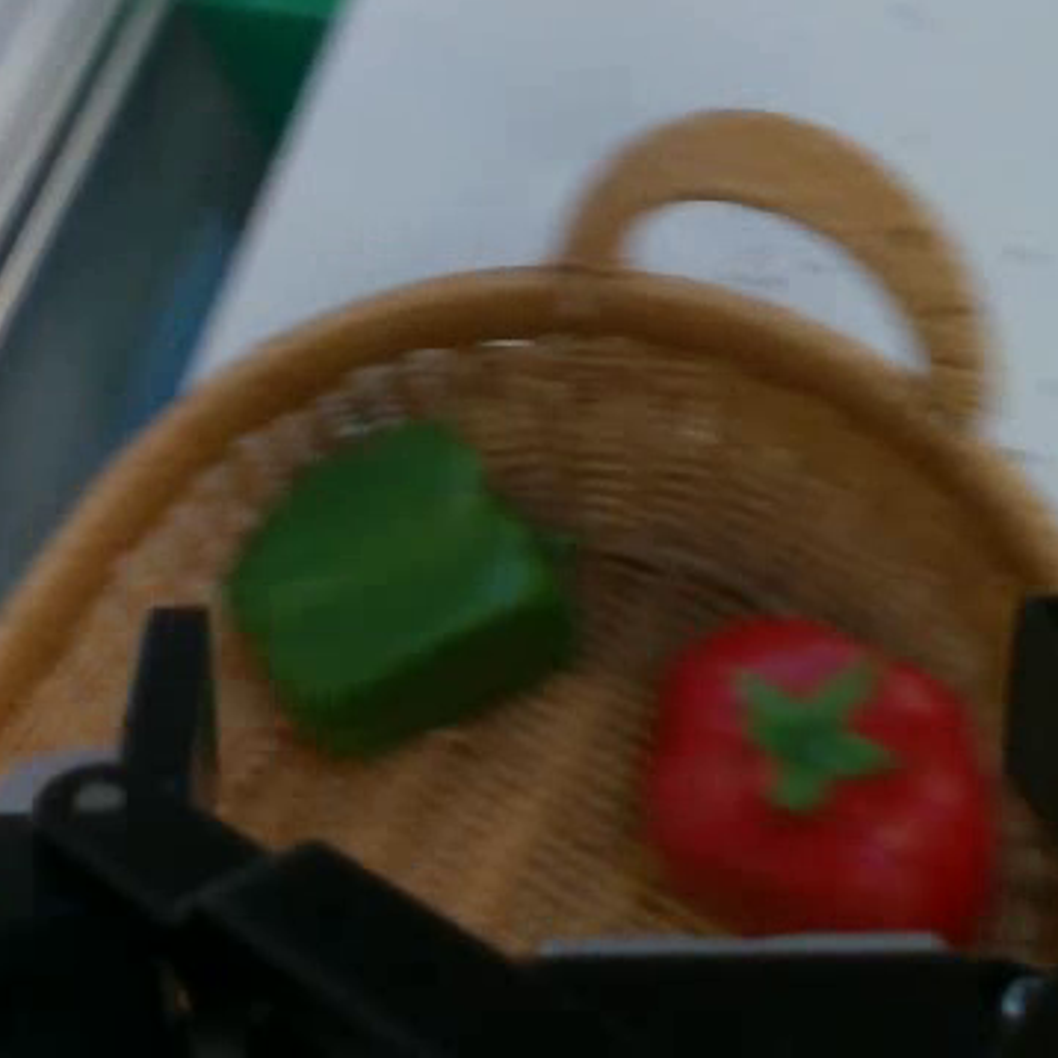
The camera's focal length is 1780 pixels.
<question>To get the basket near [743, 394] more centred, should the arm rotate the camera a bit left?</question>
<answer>No</answer>
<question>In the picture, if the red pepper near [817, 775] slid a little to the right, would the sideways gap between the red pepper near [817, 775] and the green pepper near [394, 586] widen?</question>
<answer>Yes</answer>
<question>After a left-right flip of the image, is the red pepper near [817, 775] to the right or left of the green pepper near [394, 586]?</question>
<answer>Left</answer>
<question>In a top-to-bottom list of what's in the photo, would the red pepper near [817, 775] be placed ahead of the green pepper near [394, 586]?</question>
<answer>No</answer>
